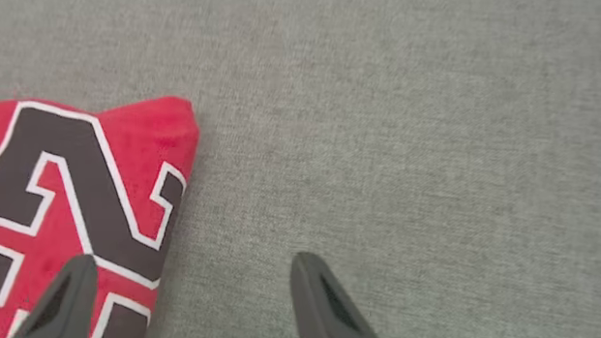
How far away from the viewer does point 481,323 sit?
168mm

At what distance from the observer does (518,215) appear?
0.182 metres

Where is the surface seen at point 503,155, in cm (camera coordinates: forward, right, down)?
(19.2, 7.0, -0.5)

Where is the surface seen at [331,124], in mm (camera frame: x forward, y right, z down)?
(198, 11, -17)

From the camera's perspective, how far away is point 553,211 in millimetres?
183

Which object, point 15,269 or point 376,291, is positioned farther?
point 376,291

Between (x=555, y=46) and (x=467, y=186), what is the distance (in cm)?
7.3

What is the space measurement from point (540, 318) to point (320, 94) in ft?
0.353

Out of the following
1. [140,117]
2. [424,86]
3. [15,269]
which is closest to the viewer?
[15,269]

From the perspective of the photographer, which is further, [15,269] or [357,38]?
[357,38]

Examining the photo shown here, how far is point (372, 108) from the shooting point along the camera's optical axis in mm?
201

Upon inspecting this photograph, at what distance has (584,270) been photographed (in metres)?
0.175

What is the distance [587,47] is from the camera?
21.4cm

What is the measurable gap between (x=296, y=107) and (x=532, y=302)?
0.105 metres

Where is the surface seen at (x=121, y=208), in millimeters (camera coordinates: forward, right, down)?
(146, -57, 13)

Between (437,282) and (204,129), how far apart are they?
10.3 cm

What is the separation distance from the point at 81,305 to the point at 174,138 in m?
0.091

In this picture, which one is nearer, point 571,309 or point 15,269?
point 15,269

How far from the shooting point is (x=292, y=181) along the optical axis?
187 millimetres

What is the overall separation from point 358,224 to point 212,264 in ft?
0.179

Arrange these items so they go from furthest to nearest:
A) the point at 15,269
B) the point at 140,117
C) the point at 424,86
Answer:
the point at 424,86 > the point at 140,117 > the point at 15,269

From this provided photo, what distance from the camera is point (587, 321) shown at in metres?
0.169

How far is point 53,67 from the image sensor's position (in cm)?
21.4
